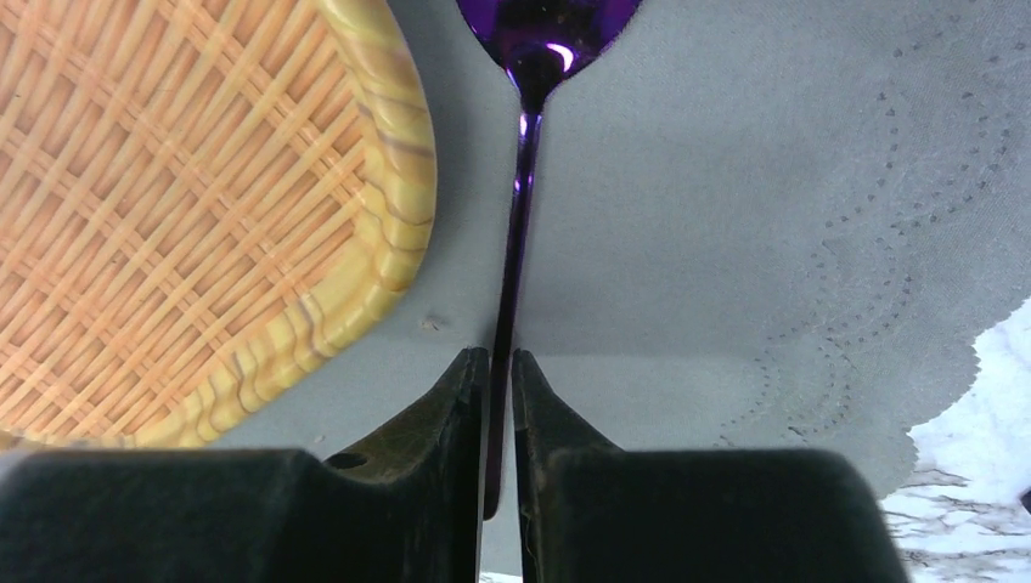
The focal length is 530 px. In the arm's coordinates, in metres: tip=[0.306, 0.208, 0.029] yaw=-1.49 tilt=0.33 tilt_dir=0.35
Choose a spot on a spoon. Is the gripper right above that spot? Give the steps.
Spoon: at (546, 37)
Spot straight below the gripper: (503, 345)
Offset right in the image ≈ 0.012 m
Offset up in the image ≈ 0.082 m
Image right, in the arm's axes = (cos(yaw), sin(yaw)) = (cos(-1.49), sin(-1.49)) = (0.081, -0.997)
Image up, in the arm's axes = (-sin(yaw), cos(yaw)) = (0.997, 0.081)
Move = offset right · image right + offset up · image up = 0.012 · (0.081, -0.997) + 0.082 · (0.997, 0.081) = (0.083, -0.005) m
New position = tip + move = (0.306, 0.208) + (0.083, -0.005) = (0.389, 0.203) m
Distance to move = √(0.083² + (-0.005)²) = 0.083 m
Lined up (within 0.02 m)? 0.083 ≥ 0.02, so no
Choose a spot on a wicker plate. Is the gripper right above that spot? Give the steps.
Wicker plate: at (220, 160)
Spot straight below the gripper: (503, 345)
Offset right in the image ≈ -0.062 m
Offset up in the image ≈ 0.058 m
Image right, in the arm's axes = (cos(yaw), sin(yaw)) = (cos(-1.49), sin(-1.49)) = (0.081, -0.997)
Image up, in the arm's axes = (-sin(yaw), cos(yaw)) = (0.997, 0.081)
Move = offset right · image right + offset up · image up = -0.062 · (0.081, -0.997) + 0.058 · (0.997, 0.081) = (0.053, 0.067) m
New position = tip + move = (0.306, 0.208) + (0.053, 0.067) = (0.359, 0.275) m
Distance to move = √(0.053² + 0.067²) = 0.085 m
Lined up (within 0.02 m)? 0.085 ≥ 0.02, so no
